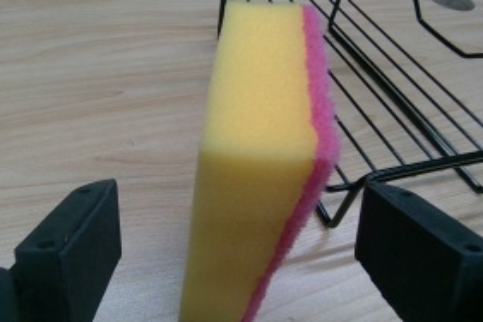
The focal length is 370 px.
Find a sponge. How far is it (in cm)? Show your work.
Position in the image: (271, 148)
Edge pixels: (199, 159), (327, 174)
Span in pixels = √((327 − 199)² + (174 − 159)²) = 129 px
Actual span ≈ 2.8 cm
Distance = focal length × actual span ÷ span in pixels = 370 × 2.8 ÷ 129 = 8.0 cm
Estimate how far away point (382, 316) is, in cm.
17.2
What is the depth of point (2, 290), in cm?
6.3
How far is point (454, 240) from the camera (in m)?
0.071
